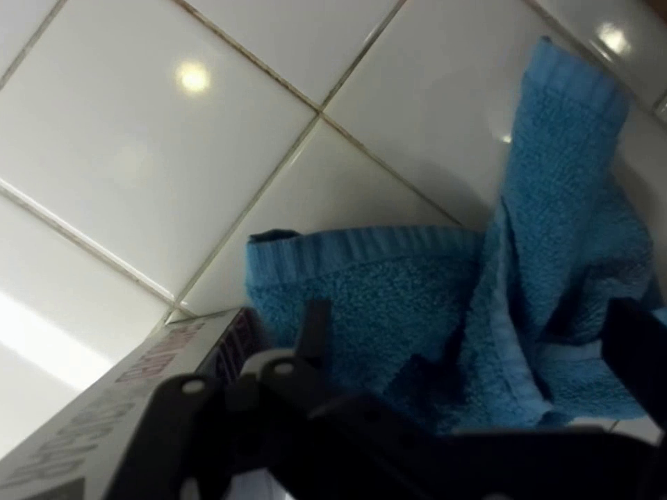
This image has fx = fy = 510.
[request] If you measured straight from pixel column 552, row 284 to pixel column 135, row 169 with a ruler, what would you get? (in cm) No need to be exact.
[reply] Looks like 18 centimetres.
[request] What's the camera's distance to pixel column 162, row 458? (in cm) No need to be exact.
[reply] Depth: 9 centimetres.
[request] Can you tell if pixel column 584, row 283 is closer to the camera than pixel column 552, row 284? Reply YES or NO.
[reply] NO
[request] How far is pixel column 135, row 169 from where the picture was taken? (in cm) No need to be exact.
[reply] 23 centimetres, roughly.
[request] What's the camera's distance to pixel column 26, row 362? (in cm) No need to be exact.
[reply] Pixel column 26, row 362 sits about 24 centimetres away.
